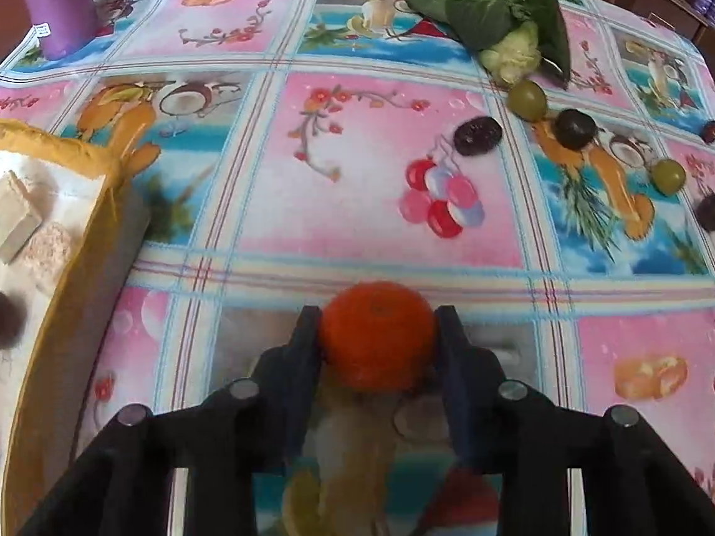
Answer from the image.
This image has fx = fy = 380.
Where along the depth axis is the leafy cauliflower near 517,36, counting from the camera, in centimeters? Tell me briefly. Answer: Roughly 21.5 cm from the viewpoint.
Is the breadth of the orange mandarin near 376,335 smaller than 1 cm? Write 1 for yes and 0 for no. Answer: 0
For the orange mandarin near 376,335 and the yellow-rimmed white tray near 90,157, which is farther from the camera? Answer in a sentence. Answer: The yellow-rimmed white tray is further away.
distance camera the patterned tablecloth near 320,176
Give it in centimeters. Answer in a sentence. Answer: It's roughly 17.5 cm from the lens.
